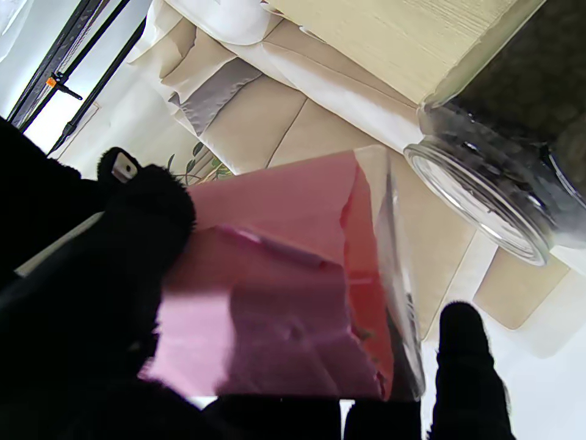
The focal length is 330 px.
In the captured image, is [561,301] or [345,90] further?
[345,90]

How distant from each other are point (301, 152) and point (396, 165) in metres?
0.174

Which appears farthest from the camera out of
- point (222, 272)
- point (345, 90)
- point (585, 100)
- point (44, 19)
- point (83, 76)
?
point (44, 19)

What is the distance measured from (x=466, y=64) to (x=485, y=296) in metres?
0.375

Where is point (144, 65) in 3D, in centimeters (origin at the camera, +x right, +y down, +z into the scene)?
(-40.9, -42.7, 94.8)

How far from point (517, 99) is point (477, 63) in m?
0.031

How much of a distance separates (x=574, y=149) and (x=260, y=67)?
718 mm

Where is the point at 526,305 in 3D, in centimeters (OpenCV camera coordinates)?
(30.8, 11.2, 42.1)

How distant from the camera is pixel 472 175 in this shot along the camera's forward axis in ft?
0.502

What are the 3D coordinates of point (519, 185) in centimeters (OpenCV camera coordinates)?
(9.9, -1.5, 14.1)

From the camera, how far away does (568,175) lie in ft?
0.419

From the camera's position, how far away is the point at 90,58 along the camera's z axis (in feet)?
4.334

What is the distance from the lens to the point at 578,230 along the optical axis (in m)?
0.140

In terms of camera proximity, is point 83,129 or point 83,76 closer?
point 83,129

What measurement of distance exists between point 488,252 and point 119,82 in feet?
3.692

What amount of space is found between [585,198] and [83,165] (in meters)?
1.137

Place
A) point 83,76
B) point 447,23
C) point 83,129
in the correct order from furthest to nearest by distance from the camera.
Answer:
point 83,76 → point 83,129 → point 447,23

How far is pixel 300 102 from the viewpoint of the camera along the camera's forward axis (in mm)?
658

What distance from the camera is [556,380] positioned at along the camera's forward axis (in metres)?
0.391

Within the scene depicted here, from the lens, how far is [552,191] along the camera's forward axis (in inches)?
5.28

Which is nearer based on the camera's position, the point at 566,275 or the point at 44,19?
the point at 566,275

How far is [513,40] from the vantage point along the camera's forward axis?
5.72 inches

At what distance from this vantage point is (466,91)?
0.495 feet
